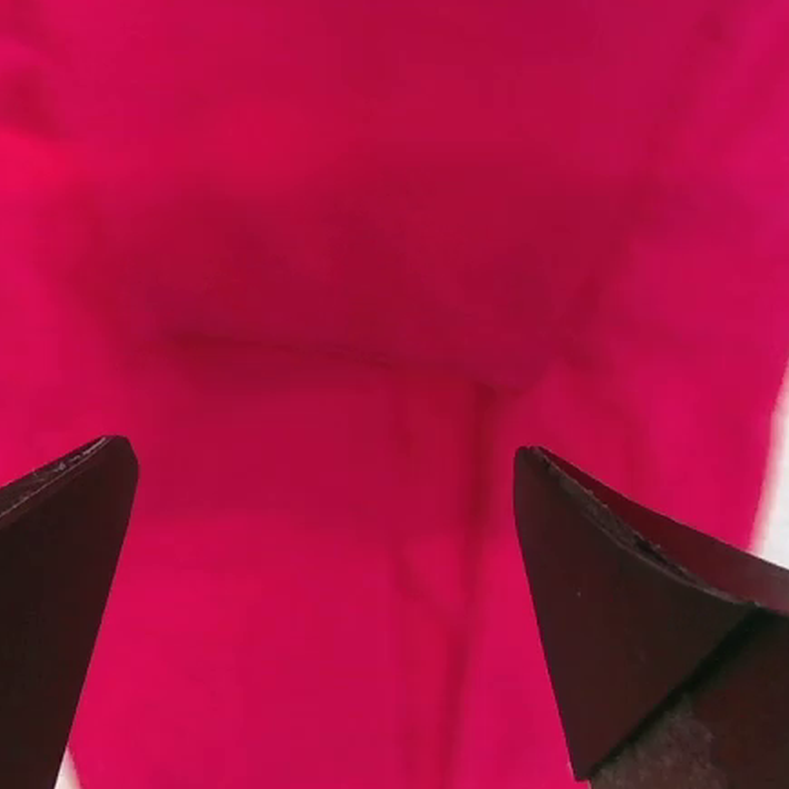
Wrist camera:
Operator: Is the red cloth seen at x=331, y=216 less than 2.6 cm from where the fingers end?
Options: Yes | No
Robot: No
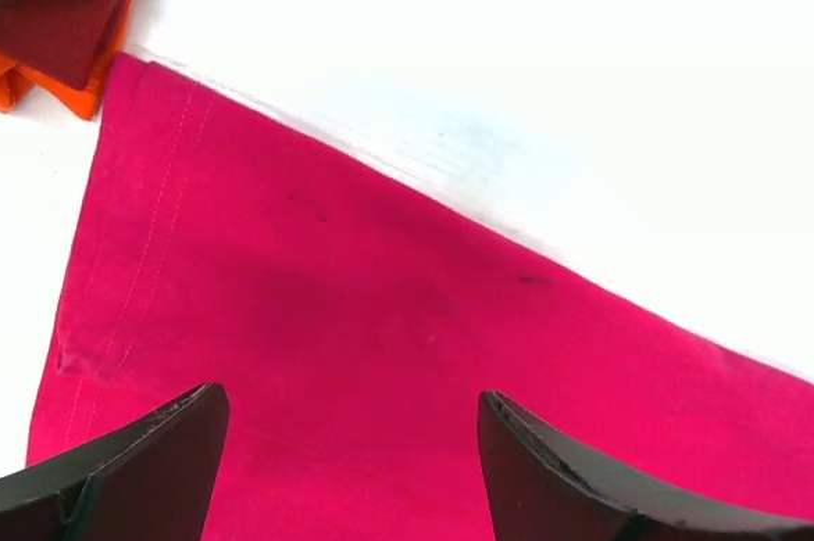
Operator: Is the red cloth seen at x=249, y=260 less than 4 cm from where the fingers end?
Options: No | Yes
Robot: No
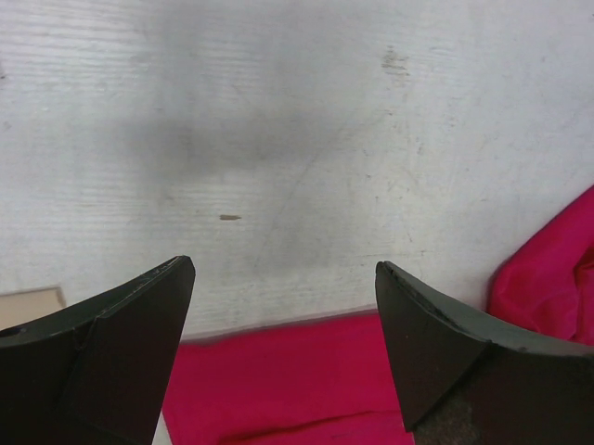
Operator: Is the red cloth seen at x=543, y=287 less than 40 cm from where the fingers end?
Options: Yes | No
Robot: Yes
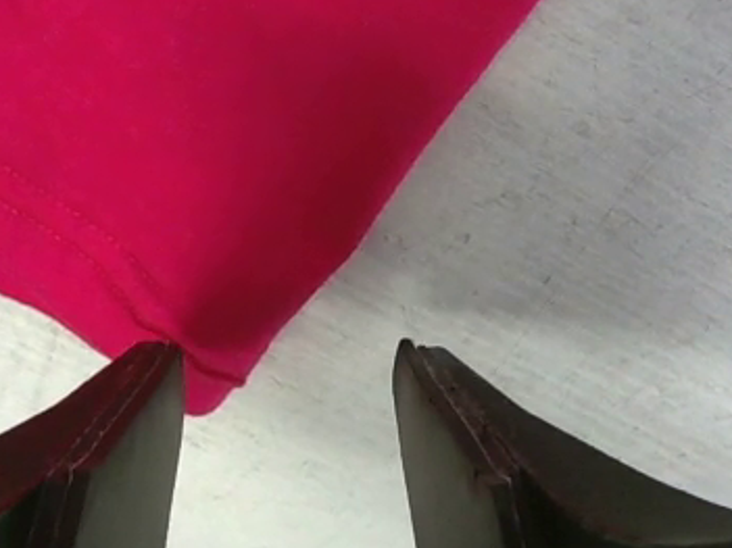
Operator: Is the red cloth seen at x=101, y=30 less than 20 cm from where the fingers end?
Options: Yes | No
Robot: Yes
